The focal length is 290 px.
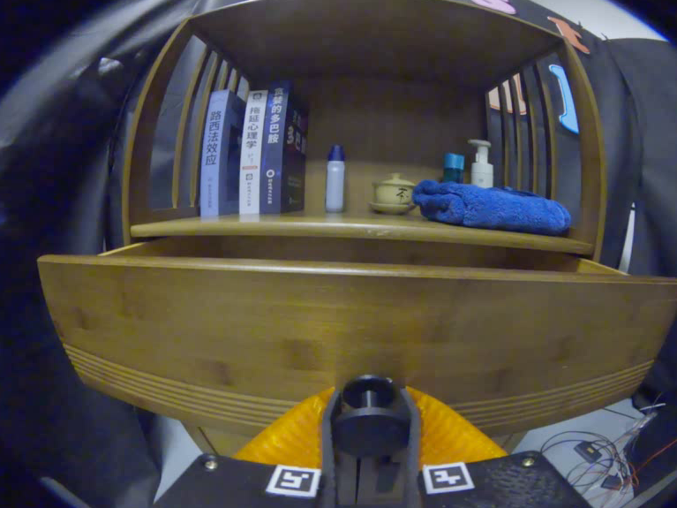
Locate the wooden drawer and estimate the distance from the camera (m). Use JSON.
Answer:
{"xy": [347, 324], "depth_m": 0.128}

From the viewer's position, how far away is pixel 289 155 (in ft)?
1.48

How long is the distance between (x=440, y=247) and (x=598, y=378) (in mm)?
207

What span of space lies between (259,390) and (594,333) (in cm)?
20.7

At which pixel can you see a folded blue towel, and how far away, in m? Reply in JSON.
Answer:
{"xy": [492, 207], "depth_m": 0.277}

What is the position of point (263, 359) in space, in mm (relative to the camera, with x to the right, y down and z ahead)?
(-40, 60, 136)

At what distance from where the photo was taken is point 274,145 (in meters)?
0.42

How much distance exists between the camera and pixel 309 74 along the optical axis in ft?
1.73

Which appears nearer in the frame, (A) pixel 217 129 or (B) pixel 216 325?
(B) pixel 216 325

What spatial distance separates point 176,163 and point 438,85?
56.6 cm

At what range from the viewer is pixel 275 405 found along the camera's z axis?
14.0cm

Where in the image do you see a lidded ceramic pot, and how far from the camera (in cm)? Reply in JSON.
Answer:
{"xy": [394, 193], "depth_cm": 47.0}

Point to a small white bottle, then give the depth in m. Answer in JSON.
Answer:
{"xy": [334, 179], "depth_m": 0.475}

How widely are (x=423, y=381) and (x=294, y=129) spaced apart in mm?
483

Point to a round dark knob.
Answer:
(369, 413)

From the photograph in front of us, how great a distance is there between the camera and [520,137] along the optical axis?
40.9 cm

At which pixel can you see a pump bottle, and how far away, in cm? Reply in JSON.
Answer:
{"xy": [480, 163], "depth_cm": 48.7}

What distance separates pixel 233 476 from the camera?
2.05 inches

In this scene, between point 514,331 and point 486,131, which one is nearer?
point 514,331

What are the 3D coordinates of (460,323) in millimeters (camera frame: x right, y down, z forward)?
(57, 37, 123)

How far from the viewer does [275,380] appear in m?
0.14

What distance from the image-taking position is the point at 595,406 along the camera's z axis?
0.420ft

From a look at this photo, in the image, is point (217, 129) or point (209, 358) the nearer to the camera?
point (209, 358)
